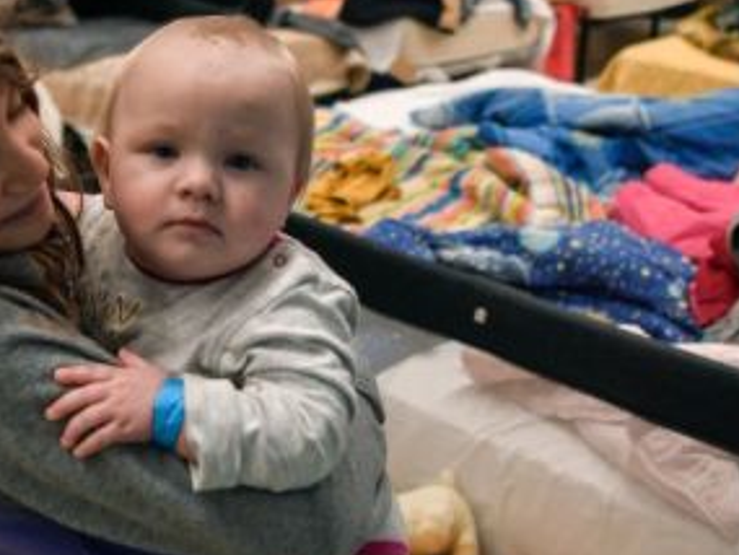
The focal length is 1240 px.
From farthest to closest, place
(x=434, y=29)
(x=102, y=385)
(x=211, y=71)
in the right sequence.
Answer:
1. (x=434, y=29)
2. (x=211, y=71)
3. (x=102, y=385)

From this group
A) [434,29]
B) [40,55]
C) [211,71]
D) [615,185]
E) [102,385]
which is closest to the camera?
[102,385]

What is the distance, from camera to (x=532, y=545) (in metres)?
1.93

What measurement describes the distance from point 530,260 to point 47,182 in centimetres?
156

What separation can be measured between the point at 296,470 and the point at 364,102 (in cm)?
286

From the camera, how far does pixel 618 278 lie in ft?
7.85

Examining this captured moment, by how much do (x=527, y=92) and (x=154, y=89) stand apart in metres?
2.50

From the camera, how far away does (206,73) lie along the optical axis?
39.1 inches

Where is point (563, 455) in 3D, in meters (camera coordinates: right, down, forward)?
(0.28, 0.26, 1.88)

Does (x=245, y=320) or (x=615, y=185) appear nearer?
(x=245, y=320)

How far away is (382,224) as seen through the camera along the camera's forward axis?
8.46ft

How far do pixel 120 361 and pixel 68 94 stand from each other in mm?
2843

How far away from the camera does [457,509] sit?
195 centimetres

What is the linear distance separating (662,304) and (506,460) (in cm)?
62

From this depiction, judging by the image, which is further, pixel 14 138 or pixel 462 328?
pixel 462 328

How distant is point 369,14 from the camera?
4631mm

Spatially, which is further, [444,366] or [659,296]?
[659,296]

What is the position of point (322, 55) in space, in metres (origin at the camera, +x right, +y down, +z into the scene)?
(-0.16, -0.77, 4.25)

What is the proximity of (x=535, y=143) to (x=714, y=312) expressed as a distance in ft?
2.83

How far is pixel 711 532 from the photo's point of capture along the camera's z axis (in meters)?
1.71

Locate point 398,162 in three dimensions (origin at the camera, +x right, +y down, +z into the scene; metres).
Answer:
(0.07, -0.28, 2.98)

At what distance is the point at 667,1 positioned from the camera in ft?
20.3

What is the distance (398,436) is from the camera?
205cm
